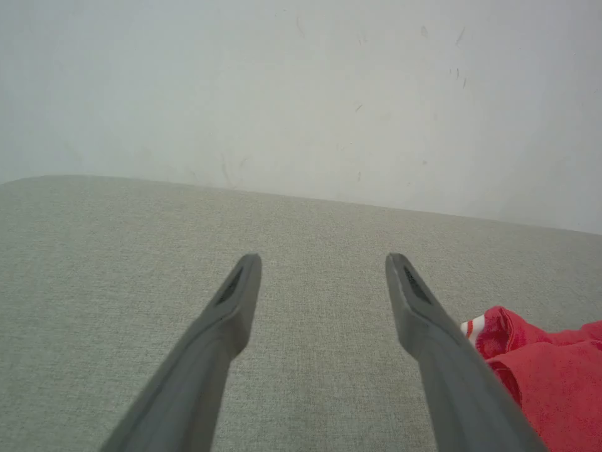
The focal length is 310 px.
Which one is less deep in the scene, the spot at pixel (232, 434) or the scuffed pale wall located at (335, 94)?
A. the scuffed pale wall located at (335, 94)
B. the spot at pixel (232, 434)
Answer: B.
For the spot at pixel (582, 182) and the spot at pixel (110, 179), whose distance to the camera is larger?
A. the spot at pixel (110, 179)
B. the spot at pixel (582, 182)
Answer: B.
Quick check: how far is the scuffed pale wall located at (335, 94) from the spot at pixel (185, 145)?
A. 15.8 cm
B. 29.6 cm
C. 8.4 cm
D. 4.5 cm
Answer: B.
